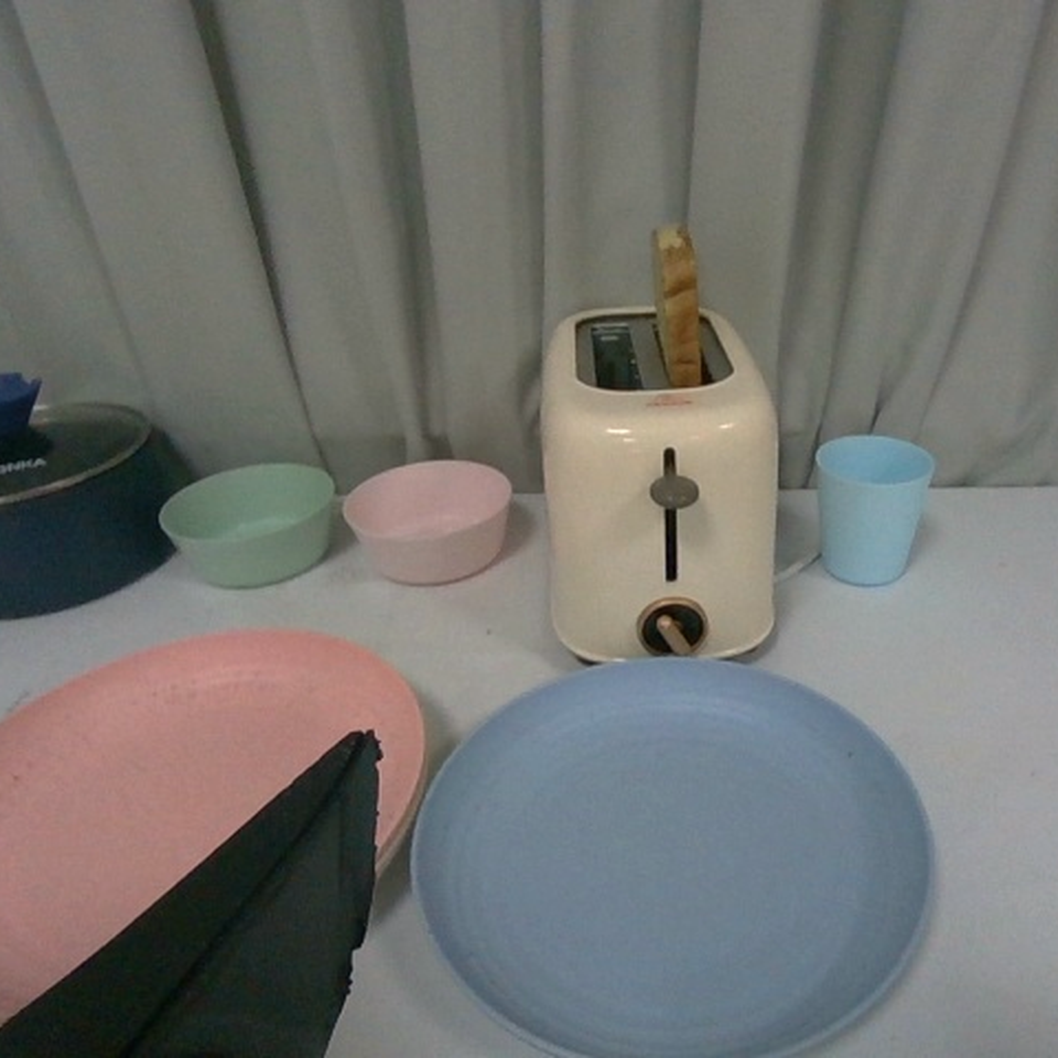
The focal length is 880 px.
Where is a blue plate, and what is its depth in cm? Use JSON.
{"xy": [673, 851], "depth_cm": 39.7}
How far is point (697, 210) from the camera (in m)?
0.567
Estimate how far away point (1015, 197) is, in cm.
57.2
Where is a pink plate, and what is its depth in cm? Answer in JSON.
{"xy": [133, 805], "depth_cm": 42.8}
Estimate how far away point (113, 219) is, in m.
0.567
